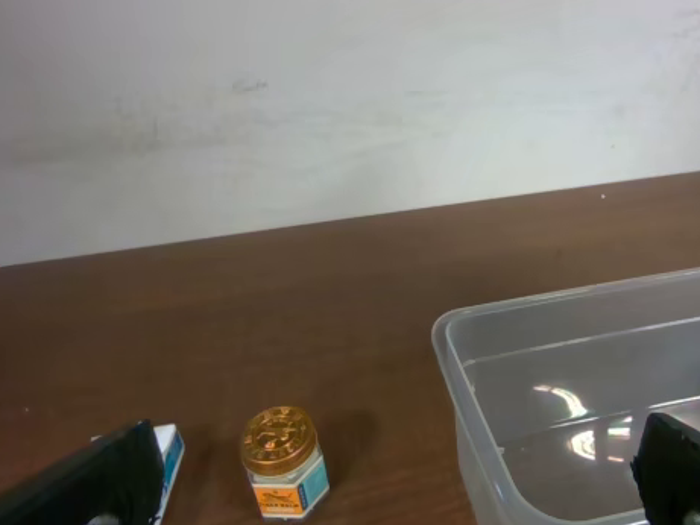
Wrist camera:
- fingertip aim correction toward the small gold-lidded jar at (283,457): Left: 62 mm, then down: 126 mm.
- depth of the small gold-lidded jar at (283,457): 253 mm.
